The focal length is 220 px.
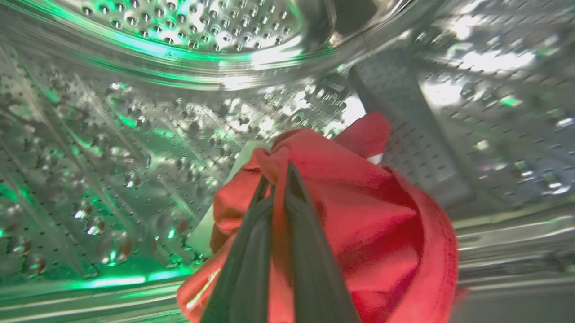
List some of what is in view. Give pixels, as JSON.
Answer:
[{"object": "red garment", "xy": [368, 215]}, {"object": "steel drum", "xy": [134, 134]}]

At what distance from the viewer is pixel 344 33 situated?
29.1 cm
